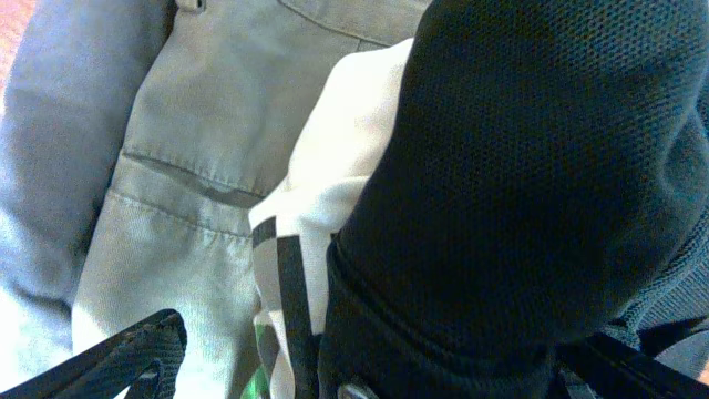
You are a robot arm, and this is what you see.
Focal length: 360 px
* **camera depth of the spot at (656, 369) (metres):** 0.061
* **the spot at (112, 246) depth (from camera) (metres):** 0.151
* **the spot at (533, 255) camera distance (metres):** 0.058
